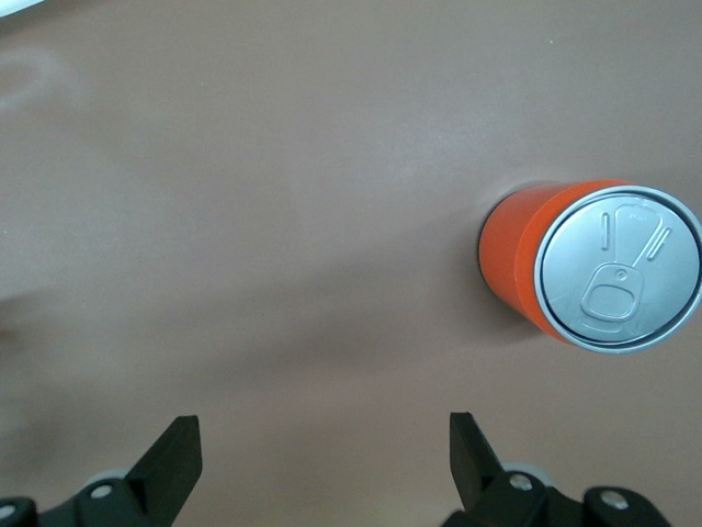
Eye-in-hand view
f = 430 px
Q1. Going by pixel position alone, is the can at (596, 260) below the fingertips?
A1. no

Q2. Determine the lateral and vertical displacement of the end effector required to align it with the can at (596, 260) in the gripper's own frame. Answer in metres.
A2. right: 0.249 metres / up: 0.035 metres

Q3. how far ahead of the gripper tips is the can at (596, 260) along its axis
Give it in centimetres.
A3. 25.1 centimetres

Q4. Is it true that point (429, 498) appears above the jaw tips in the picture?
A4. no

